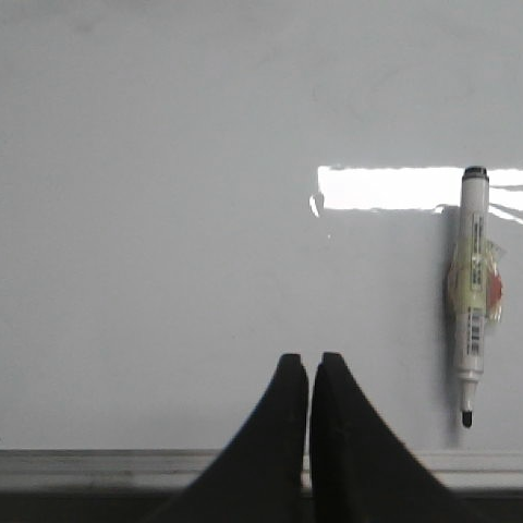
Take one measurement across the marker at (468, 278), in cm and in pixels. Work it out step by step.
Real size ≈ 14.0 cm
Edges: (467, 426), (470, 167)
Apparent size = sqrt((470 - 467)^2 + (426 - 167)^2) = 259 px
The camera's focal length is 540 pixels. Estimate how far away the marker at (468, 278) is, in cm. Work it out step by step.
Distance from the camera = focal length * real size / apparent size = 540 * 14.0 / 259 = 29.2 cm
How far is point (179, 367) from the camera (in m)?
0.286
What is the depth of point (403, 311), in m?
0.303
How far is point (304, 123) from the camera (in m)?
0.347
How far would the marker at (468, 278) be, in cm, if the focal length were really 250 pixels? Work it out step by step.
Distance from the camera = focal length * real size / apparent size = 250 * 14.0 / 259 = 13.5 cm
